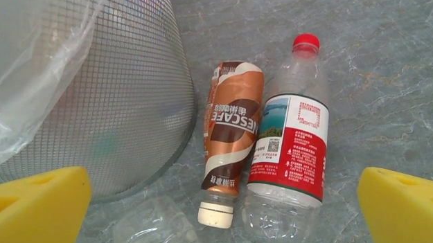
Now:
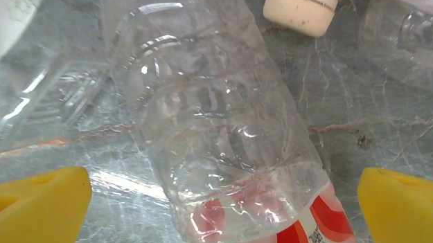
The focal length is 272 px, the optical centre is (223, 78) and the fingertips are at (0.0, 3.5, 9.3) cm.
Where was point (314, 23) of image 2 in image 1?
[221, 222]
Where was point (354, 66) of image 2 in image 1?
[254, 240]
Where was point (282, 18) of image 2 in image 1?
[205, 222]
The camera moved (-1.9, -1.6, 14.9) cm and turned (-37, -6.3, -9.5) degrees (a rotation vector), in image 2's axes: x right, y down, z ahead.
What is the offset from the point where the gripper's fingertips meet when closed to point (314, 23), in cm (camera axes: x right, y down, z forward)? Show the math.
In image 1: (221, 222)
Lens distortion: small
Without the rotation = (221, 222) rotated by (37, 6.3, 9.5) degrees = (243, 36)
Parallax in x = 243 - 314 = -71 px
Pixels from centre = 243 - 223 = 20 px
Depth = (focal length · move right - pixels from centre · move ahead) / parallax = (272 · (-1.9) - 20 · 14.9) / (-71) = (-516.8 - 298) / (-71) = -814.8 / (-71) = 11.5 cm
Right of the camera = (x - centre x) · depth / focal length = (314 - 223) · 11.5 / 272 = 3.8 cm
Down from the camera = (y - centre y) · depth / focal length = (23 - 78) · 11.5 / 272 = -2.3 cm
Offset = (right, down, depth) - fingertips = (3.8, -2.3, 11.5) - (0.0, 3.5, 9.3) = (3.8, -5.8, 2.2) cm
Is that point where the fingertips would close? no
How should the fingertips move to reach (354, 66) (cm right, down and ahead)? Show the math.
In image 1: (254, 240)
Lens distortion: small
Without the rotation = (254, 240) rotated by (37, 6.3, 9.5) degrees = (269, 54)
Parallax in x = 269 - 354 = -85 px
Pixels from centre = 269 - 223 = 46 px
Depth = (focal length · move right - pixels from centre · move ahead) / parallax = (272 · (-1.9) - 46 · 14.9) / (-85) = (-516.8 - 685.4) / (-85) = -1202.2 / (-85) = 14.1 cm
Right of the camera = (x - centre x) · depth / focal length = (354 - 223) · 14.1 / 272 = 6.8 cm
Down from the camera = (y - centre y) · depth / focal length = (66 - 78) · 14.1 / 272 = -0.6 cm
Offset = (right, down, depth) - fingertips = (6.8, -0.6, 14.1) - (0.0, 3.5, 9.3) = (6.8, -4.1, 4.8) cm
Is that point where the fingertips would close? no
